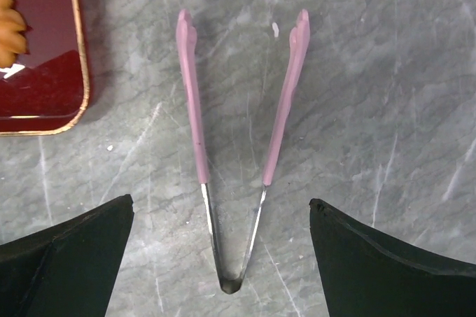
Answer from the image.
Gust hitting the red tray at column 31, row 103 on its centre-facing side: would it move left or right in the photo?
Left.
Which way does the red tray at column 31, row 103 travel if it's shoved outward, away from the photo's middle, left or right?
Left.
